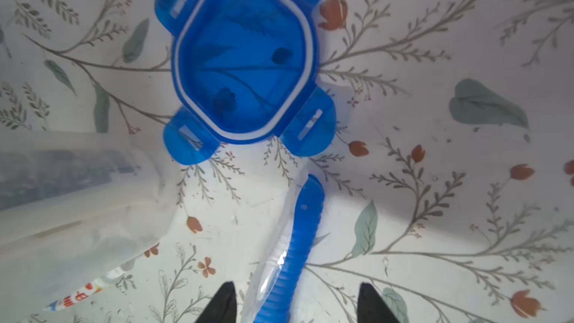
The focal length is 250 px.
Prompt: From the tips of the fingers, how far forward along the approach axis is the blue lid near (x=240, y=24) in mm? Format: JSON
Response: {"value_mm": 95}

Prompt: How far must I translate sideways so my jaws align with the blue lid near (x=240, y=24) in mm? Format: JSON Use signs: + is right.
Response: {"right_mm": -33}

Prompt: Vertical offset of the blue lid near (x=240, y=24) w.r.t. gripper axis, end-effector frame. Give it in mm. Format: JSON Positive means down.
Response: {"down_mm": -86}

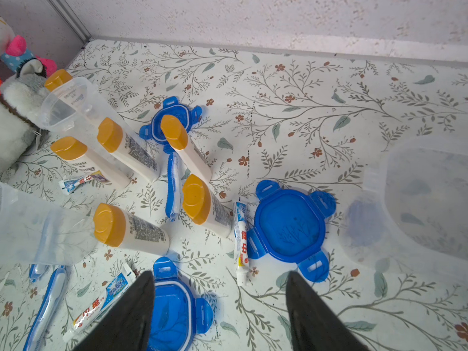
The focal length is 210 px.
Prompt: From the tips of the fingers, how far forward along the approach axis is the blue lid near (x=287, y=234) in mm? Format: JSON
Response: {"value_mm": 140}

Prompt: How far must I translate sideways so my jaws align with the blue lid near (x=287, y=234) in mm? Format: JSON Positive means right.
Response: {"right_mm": 85}

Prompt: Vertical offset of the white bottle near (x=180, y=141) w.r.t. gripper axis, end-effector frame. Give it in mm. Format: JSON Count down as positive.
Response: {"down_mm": -8}

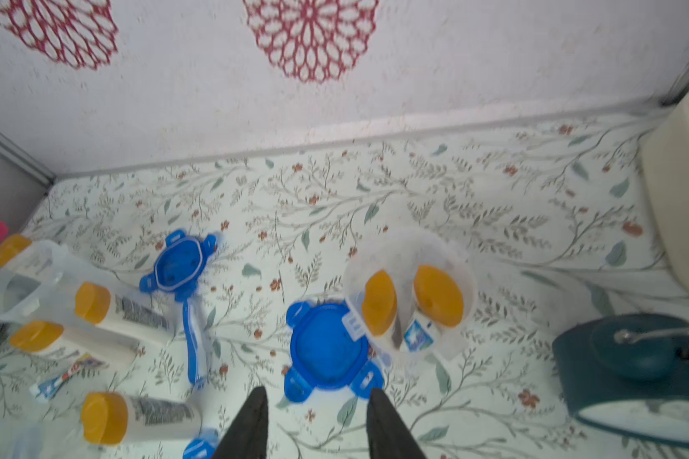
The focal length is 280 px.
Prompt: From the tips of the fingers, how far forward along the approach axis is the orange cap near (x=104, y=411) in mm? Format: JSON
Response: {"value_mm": 75}

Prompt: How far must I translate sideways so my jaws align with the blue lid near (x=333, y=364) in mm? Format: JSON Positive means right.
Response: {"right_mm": 15}

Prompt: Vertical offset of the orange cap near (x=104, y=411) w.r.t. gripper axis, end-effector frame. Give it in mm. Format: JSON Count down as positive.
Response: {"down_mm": 115}

